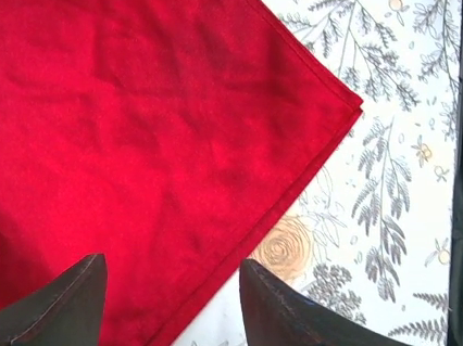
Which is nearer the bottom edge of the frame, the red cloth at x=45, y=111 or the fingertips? the fingertips
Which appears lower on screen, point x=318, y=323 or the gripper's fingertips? point x=318, y=323
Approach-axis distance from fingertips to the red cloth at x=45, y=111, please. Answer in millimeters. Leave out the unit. 108
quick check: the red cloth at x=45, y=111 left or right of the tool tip left
